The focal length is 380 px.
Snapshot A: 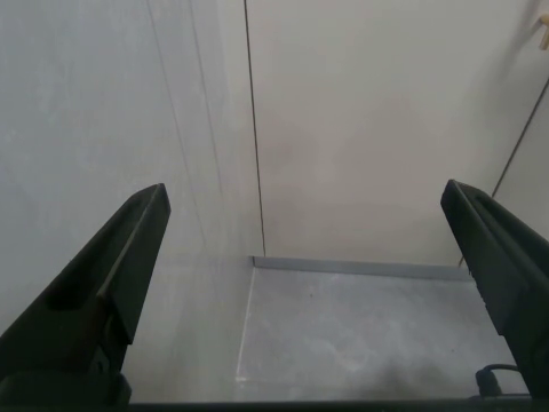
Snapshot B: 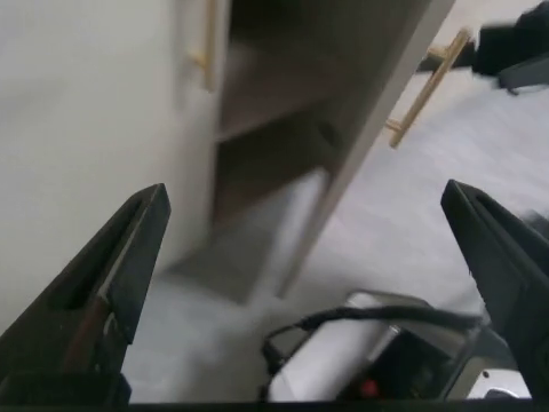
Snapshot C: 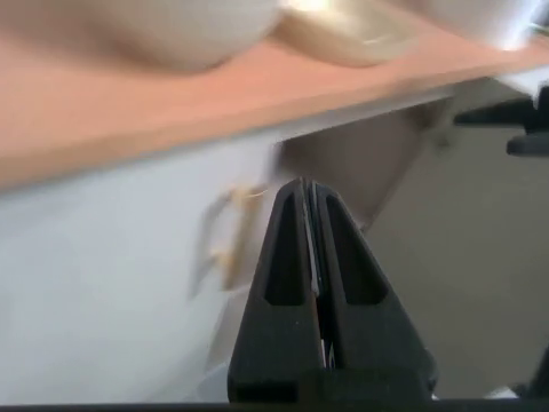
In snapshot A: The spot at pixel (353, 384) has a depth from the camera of 66.9 cm.
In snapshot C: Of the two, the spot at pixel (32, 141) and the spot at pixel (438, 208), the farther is the spot at pixel (438, 208).
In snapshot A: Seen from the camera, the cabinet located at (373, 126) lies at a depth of 52.2 cm.
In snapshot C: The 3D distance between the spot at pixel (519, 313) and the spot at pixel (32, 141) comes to 66.6 cm.
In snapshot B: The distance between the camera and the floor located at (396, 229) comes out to 103.0 cm.
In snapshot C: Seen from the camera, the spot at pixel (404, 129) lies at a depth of 61.4 cm.
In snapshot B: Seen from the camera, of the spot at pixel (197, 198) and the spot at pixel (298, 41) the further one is the spot at pixel (298, 41).
